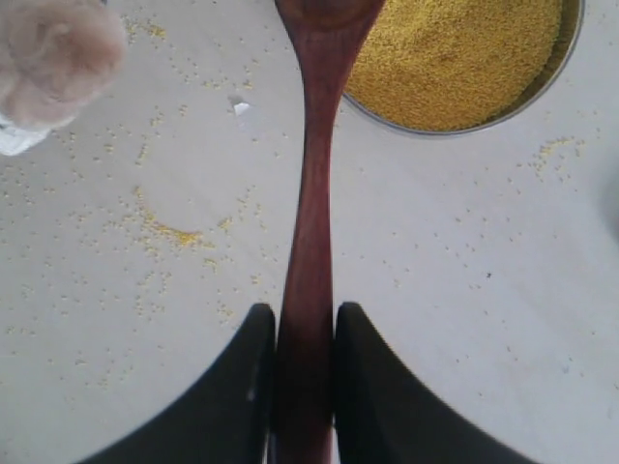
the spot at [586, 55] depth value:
0.304 m
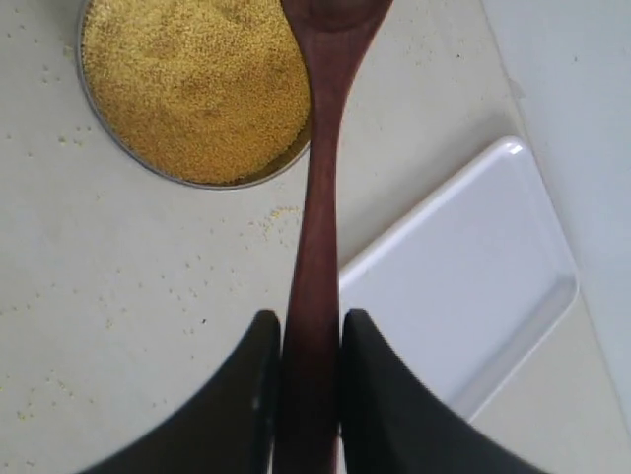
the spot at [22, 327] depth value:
0.280 m
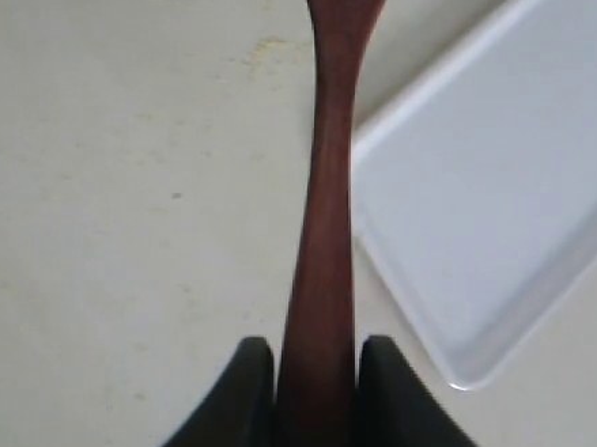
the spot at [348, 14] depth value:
0.116 m
